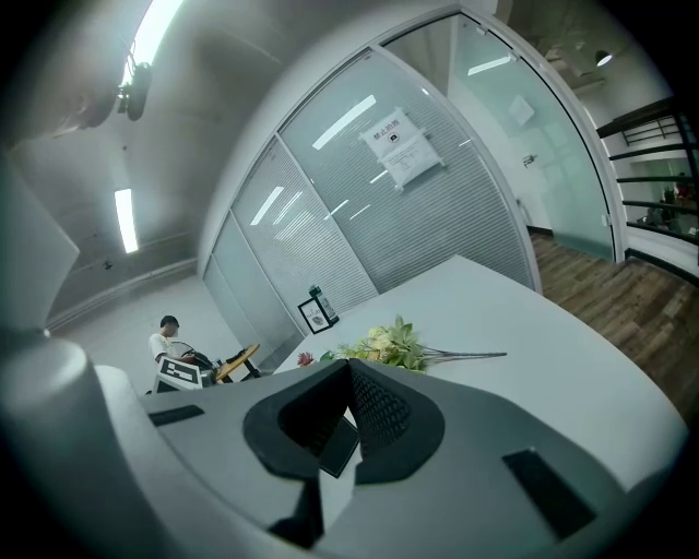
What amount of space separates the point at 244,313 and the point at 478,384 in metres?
2.98

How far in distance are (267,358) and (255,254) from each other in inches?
76.80

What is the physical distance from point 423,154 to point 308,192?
89.6cm

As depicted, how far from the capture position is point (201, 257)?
256.9 cm

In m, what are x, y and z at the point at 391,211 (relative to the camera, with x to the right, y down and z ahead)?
(0.280, -0.450, 1.049)

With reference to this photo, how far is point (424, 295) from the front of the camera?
24.24 inches

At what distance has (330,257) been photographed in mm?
1358

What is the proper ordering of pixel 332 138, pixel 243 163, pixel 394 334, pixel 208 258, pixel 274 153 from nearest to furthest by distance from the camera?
1. pixel 394 334
2. pixel 332 138
3. pixel 274 153
4. pixel 243 163
5. pixel 208 258

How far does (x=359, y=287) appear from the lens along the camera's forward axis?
133.3 centimetres

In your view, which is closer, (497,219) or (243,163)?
(497,219)

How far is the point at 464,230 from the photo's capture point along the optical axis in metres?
0.90

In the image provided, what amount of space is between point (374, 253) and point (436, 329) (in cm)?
87.2

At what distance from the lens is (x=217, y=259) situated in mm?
2278

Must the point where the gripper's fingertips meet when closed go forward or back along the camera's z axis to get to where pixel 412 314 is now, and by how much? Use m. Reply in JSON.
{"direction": "forward", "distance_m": 0.429}

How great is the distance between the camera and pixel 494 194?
749mm

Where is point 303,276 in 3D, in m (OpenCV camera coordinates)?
(-0.455, -0.011, 1.565)

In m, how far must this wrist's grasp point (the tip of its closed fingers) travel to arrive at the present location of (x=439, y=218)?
1.10

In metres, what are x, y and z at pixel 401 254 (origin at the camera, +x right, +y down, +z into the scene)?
(0.361, -0.162, 1.122)

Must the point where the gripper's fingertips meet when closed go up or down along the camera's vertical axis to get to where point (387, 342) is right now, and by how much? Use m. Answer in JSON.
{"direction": "down", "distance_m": 0.092}

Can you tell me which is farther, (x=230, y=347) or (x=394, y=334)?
(x=230, y=347)

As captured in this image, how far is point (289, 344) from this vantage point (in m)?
2.09

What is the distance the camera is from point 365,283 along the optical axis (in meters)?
1.30

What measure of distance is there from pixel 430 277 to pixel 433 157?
754mm

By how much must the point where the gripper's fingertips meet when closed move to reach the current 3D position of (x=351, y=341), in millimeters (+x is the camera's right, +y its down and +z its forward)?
(12, 196, 518)

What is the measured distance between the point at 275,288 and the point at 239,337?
2.07 meters

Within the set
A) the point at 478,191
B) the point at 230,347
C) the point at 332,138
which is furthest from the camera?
the point at 230,347
